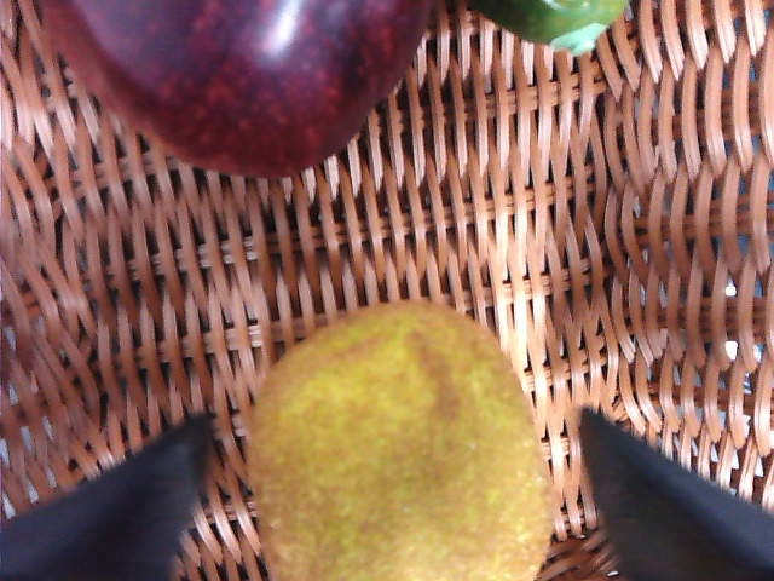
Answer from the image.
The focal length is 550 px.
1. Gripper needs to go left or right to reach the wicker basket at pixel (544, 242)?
right
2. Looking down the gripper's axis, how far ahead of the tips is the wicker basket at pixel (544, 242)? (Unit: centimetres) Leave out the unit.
2.9
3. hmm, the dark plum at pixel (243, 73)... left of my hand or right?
left
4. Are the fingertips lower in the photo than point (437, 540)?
no
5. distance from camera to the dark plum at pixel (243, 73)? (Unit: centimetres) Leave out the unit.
7.7
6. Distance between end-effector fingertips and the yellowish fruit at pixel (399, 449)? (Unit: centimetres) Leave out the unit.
3.0
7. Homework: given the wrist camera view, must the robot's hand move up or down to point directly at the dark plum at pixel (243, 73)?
up
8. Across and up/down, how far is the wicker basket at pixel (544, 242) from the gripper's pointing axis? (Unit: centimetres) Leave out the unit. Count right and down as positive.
[3.7, -3.4]
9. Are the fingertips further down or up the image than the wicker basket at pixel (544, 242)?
down
